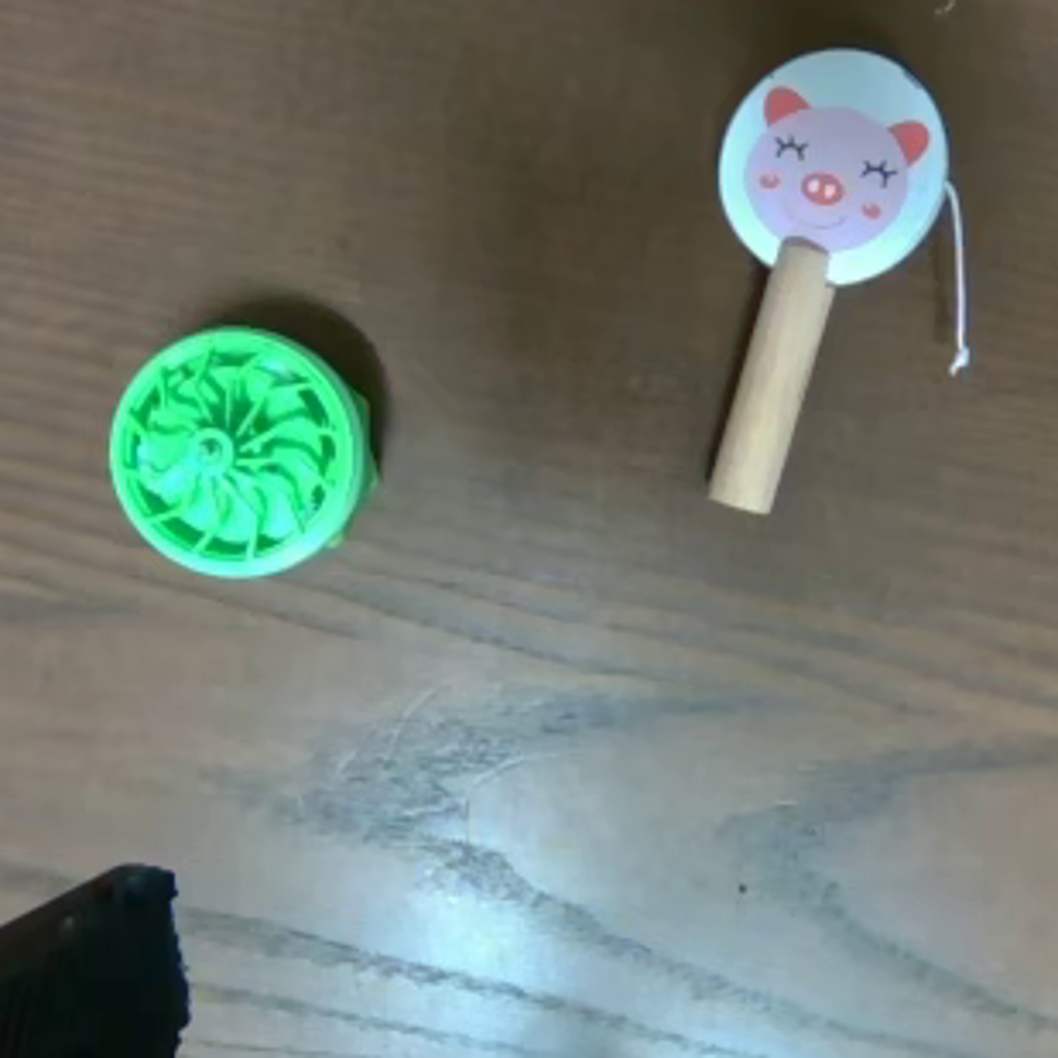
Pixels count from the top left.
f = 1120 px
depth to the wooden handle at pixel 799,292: 9.4 inches
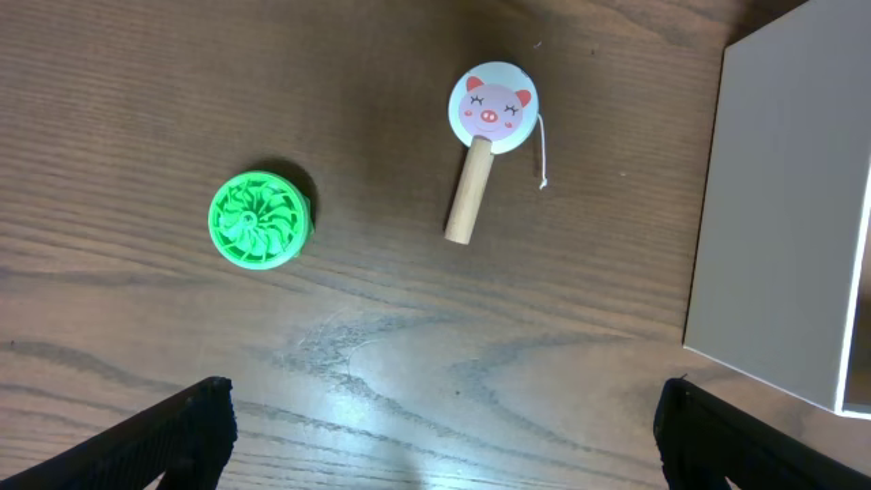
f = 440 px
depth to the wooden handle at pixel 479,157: 9.5 inches
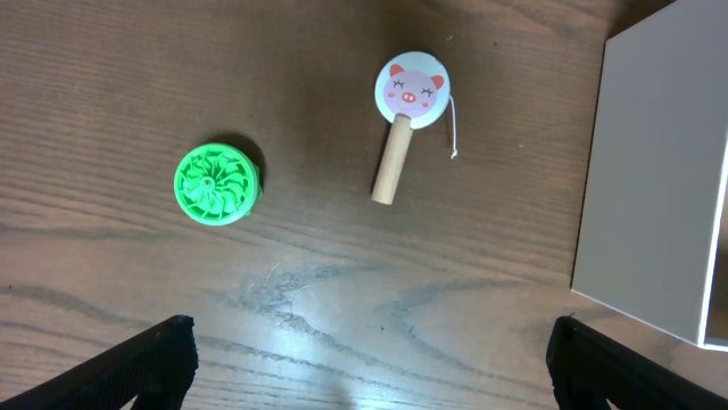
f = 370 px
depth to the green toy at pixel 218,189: 9.1 inches
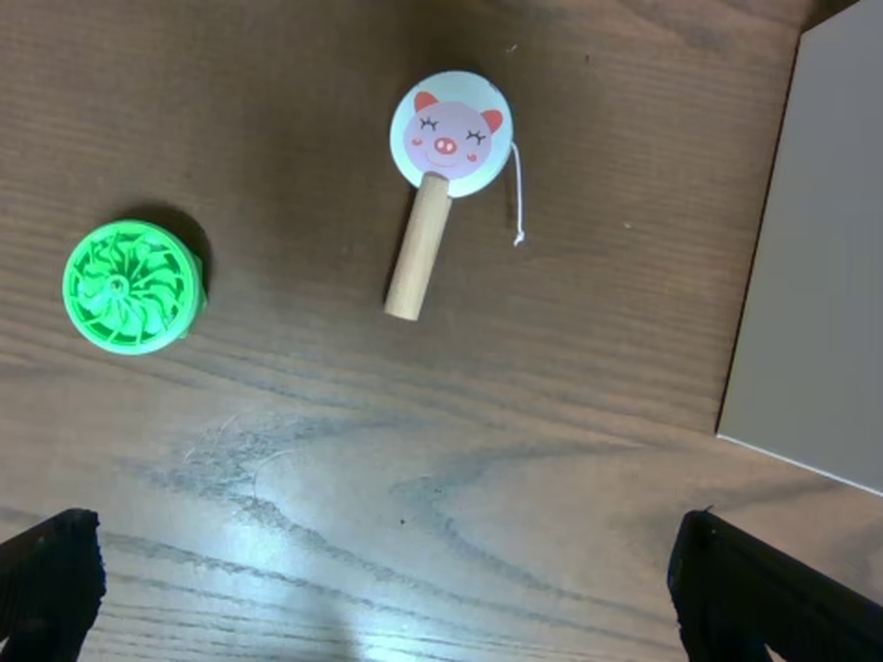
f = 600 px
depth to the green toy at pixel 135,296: 9.0 inches
